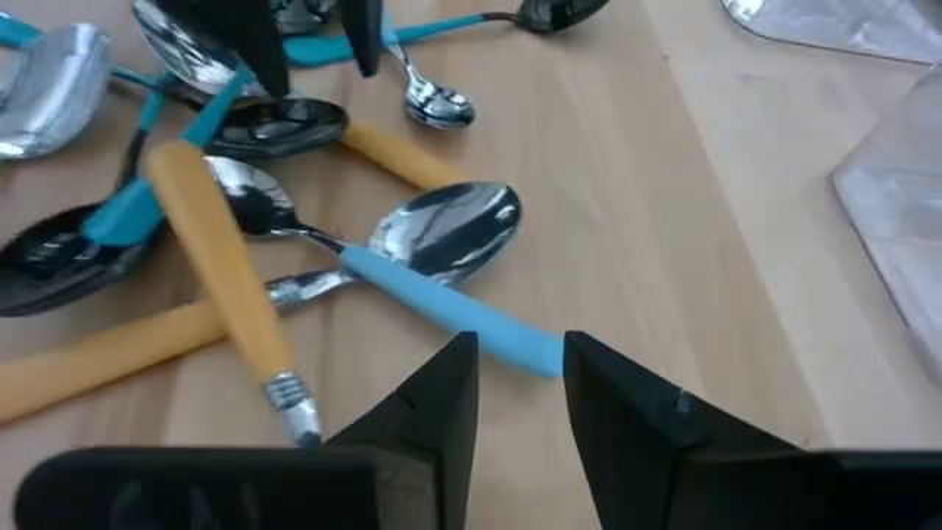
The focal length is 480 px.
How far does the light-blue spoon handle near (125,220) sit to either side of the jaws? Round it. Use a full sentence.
Relative to the jaws, the side-to-side position of the light-blue spoon handle near (125,220) is 13 cm to the left.

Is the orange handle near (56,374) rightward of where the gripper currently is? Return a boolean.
False

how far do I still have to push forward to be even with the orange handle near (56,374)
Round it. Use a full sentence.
Along where the gripper points, the separation between its tips and the orange handle near (56,374) is 3 cm.

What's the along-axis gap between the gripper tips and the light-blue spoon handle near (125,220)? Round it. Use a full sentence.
In the pointing direction, the distance still to close between the jaws and the light-blue spoon handle near (125,220) is 6 cm.

